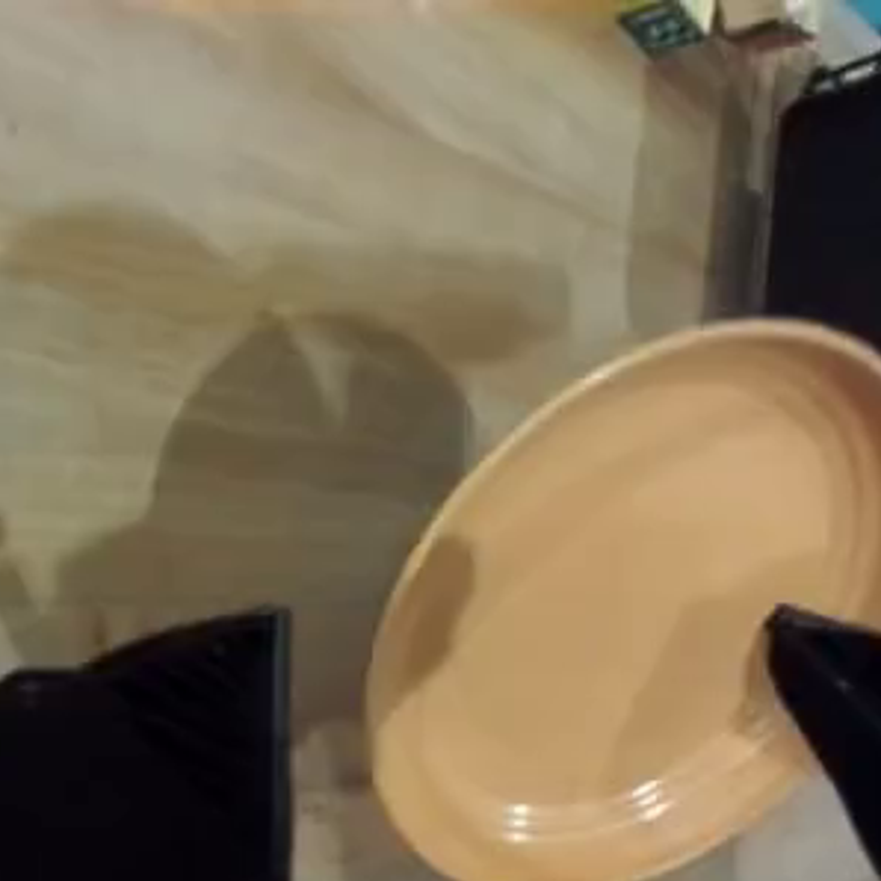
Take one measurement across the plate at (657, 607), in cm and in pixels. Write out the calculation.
Physical span ≈ 17.0 cm
Edge pixels: (452, 877), (844, 333)
Apparent span = √((844 - 452)² + (877 - 333)²) = 671 px
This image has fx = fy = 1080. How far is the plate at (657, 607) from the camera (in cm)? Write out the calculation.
Distance = focal length · physical span / apparent span = 1080 · 17.0 / 671 = 27.4 cm
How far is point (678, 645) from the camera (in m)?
0.31
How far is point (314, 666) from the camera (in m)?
0.39
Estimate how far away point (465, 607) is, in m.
0.28
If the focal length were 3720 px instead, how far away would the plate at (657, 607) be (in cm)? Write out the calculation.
Distance = focal length · physical span / apparent span = 3720 · 17.0 / 671 = 94.2 cm
